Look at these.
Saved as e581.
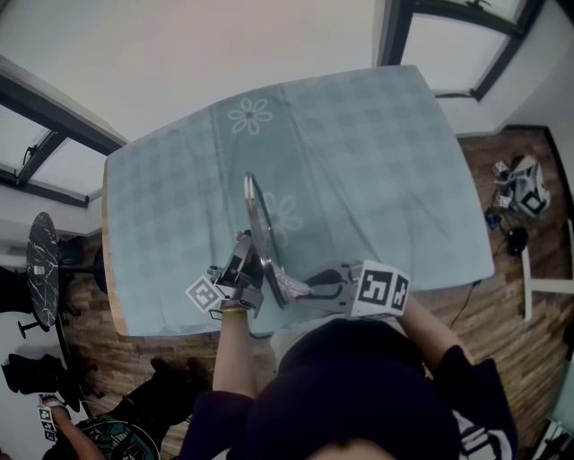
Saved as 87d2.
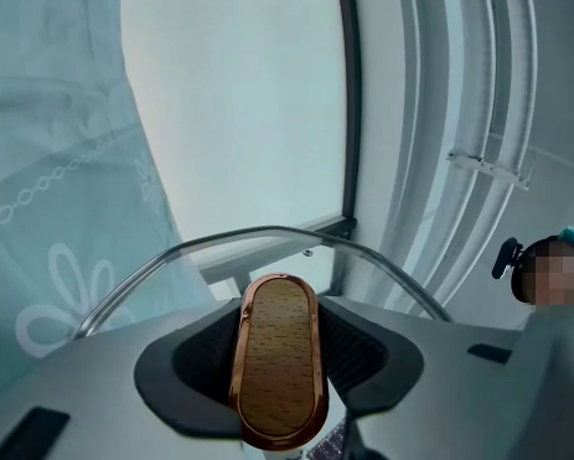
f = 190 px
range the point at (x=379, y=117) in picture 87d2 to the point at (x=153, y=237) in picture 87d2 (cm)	114
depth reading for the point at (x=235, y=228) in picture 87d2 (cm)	107
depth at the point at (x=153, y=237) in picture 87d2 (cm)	35
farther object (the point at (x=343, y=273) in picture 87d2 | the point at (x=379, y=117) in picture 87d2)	point at (x=343, y=273) in picture 87d2
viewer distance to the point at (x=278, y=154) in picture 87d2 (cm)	95
